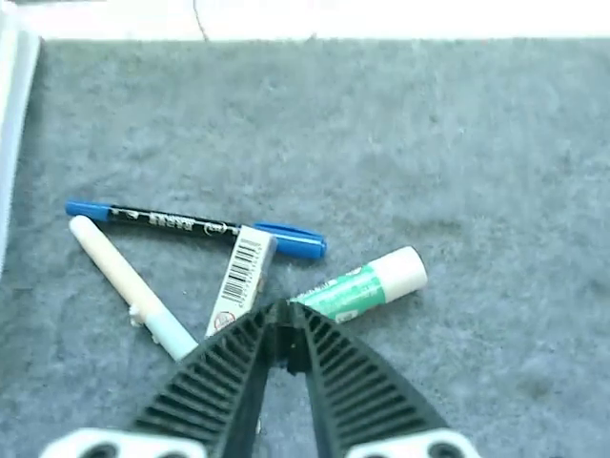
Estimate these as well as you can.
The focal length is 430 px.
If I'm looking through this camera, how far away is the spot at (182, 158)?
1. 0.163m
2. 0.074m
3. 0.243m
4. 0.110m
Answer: 3. 0.243m
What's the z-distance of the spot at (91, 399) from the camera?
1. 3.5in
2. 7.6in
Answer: 2. 7.6in
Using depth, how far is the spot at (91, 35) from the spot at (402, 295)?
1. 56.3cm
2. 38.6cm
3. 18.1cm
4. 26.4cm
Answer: 4. 26.4cm
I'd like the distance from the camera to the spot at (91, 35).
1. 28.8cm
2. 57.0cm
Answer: 1. 28.8cm
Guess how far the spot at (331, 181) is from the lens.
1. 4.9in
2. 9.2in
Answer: 2. 9.2in
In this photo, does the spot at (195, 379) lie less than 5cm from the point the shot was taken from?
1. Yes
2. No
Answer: 2. No
